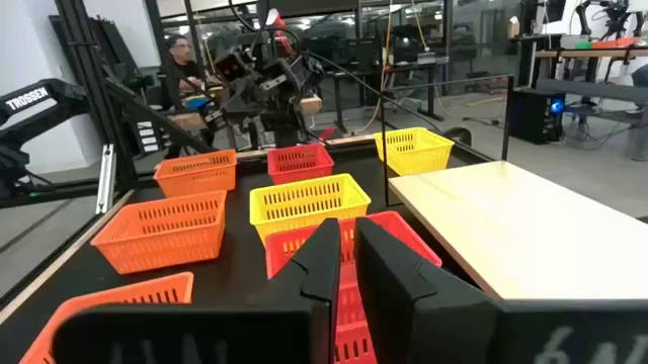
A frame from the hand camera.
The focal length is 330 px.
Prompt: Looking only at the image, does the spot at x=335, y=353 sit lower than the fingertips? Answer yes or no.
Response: Yes.

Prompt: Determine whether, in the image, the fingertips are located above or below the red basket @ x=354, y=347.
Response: Above.

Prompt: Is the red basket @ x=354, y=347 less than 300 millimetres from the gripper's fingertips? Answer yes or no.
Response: Yes.

